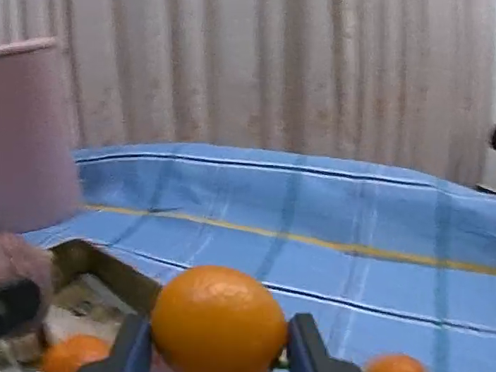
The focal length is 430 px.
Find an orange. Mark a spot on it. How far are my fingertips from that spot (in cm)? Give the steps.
Where the fingertips would meet: at (218, 337), depth ≈ 12.9 cm
Orange: at (218, 325), depth ≈ 10.9 cm
Forward = object depth − fingertip depth = 10.9 − 12.9 = -2.0 cm
Right of the fingertips ≈ 0.0 cm
Down from the fingertips ≈ -0.9 cm
Distance = √(forward² + right² + down²) = √((-2.0)² + 0.0² + (-0.9)²) = 2.2 cm
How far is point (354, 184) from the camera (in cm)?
41.1
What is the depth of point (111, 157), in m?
0.562
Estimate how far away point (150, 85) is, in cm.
113.0
